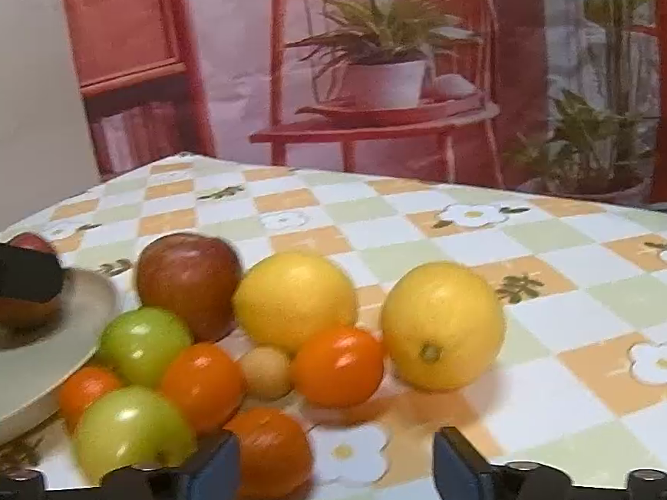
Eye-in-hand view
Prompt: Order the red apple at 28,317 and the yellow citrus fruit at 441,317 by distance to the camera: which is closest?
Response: the yellow citrus fruit

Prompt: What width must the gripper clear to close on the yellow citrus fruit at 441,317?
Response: 2.1 inches

